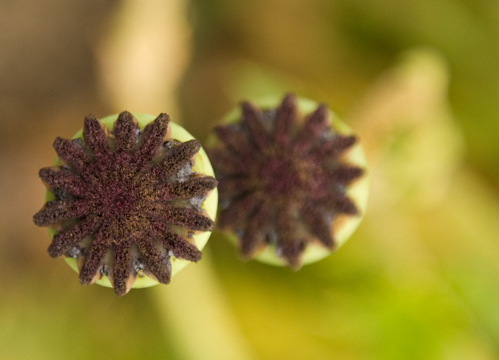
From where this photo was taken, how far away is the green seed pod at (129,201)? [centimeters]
7.5
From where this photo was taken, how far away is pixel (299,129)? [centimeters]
9.3
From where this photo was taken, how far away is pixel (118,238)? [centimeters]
7.6
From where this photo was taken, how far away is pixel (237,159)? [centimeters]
9.1
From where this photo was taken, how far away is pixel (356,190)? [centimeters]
9.5
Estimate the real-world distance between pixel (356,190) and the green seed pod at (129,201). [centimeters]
3.9
